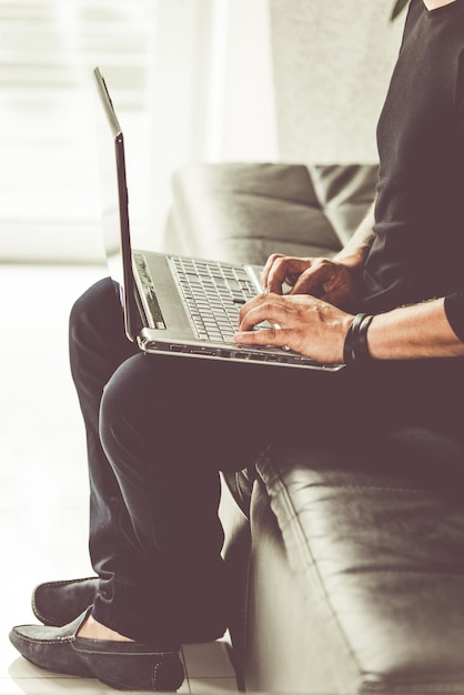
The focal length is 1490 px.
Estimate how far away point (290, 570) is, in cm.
180.8
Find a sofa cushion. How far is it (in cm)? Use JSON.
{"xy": [266, 210], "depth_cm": 269.2}
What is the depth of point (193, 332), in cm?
191.3
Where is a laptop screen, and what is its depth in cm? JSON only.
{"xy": [116, 203], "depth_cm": 188.2}
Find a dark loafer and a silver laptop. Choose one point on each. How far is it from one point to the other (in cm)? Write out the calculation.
Dark loafer: at (99, 656), depth ≈ 205.0 cm
Silver laptop: at (173, 281), depth ≈ 209.9 cm
Gap in the image plane ≈ 52.9 cm
Depth gap = 209.9 - 205.0 = 4.9 cm
Straight-line distance = √(gap in the image plane² + depth gap²) = √(52.9² + 4.9²) = 53.1 cm
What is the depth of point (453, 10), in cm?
194.1
